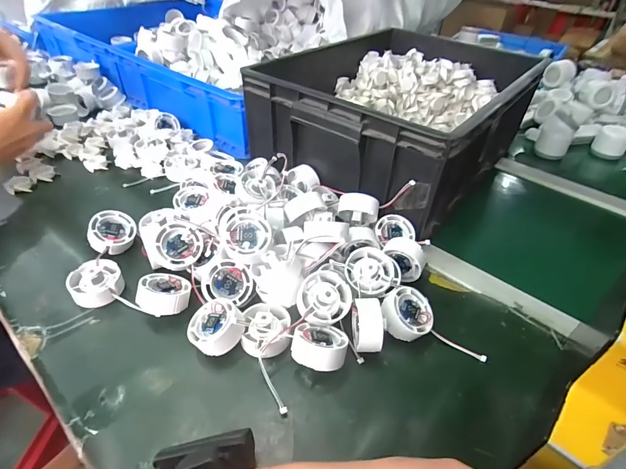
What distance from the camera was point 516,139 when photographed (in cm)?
81.2

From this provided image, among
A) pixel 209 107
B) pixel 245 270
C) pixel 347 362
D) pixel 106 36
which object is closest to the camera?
pixel 347 362

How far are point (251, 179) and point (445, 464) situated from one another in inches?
16.13

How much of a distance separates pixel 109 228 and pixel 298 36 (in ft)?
2.48

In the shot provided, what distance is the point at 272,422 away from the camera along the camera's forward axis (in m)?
0.34

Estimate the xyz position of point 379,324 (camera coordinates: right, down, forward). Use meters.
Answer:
(0.066, 0.089, 0.364)

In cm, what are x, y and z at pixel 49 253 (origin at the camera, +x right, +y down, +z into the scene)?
(-36.0, 2.6, 50.3)

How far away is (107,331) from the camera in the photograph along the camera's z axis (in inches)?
15.65

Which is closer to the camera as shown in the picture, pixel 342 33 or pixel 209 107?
pixel 209 107

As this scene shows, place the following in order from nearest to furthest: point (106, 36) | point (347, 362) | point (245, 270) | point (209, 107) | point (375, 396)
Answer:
point (375, 396)
point (347, 362)
point (245, 270)
point (209, 107)
point (106, 36)

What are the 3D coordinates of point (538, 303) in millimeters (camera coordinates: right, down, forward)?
(272, 83, 444)

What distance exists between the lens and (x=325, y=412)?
341mm

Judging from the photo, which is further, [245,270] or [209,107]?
[209,107]

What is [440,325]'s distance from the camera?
1.390 feet

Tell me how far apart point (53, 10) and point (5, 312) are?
103.4 centimetres

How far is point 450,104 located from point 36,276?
0.76 metres

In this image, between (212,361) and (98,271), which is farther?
(98,271)

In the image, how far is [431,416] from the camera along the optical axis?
1.116ft

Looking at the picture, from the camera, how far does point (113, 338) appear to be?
1.284ft

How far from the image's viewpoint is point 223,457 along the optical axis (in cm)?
27.0

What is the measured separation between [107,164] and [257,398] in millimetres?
514

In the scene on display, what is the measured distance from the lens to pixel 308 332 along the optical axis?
1.223 feet

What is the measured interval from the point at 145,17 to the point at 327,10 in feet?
2.32
